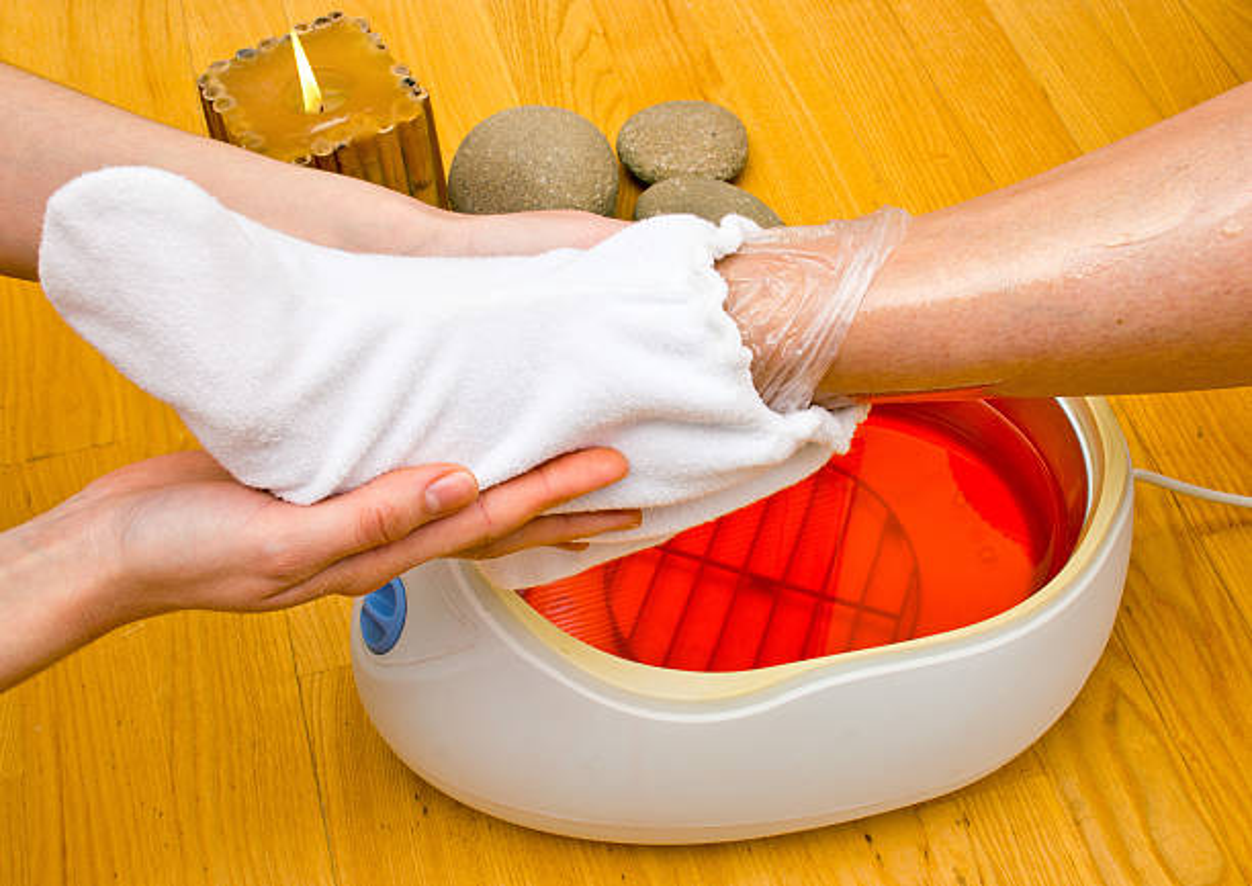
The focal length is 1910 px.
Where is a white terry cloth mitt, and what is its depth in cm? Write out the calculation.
Pixel: (432, 359)
Edge pixels: (39, 273), (850, 438)
Size in the image = √((850 - 39)² + (438 - 273)²) = 828 px
Real size ≈ 28.6 cm
Distance = focal length × real size / size in the image = 1910 × 28.6 / 828 = 66.0 cm
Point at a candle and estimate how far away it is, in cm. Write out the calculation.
Pixel: (328, 107)
Edge pixels: (209, 66), (438, 146)
Size in the image = √((438 - 209)² + (146 - 66)²) = 243 px
Real size ≈ 12.2 cm
Distance = focal length × real size / size in the image = 1910 × 12.2 / 243 = 95.9 cm
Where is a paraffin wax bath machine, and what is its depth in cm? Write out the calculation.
Pixel: (776, 639)
Edge pixels: (395, 749), (1126, 535)
Size in the image = √((1126 - 395)² + (749 - 535)²) = 762 px
Real size ≈ 31.8 cm
Distance = focal length × real size / size in the image = 1910 × 31.8 / 762 = 79.7 cm
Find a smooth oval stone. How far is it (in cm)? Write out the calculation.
Pixel: (532, 164)
Edge pixels: (449, 170), (616, 162)
Size in the image = √((616 - 449)² + (170 - 162)²) = 167 px
Real size ≈ 8.7 cm
Distance = focal length × real size / size in the image = 1910 × 8.7 / 167 = 99.5 cm
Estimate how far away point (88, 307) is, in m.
0.621
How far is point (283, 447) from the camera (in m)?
0.657
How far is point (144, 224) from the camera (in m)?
0.607
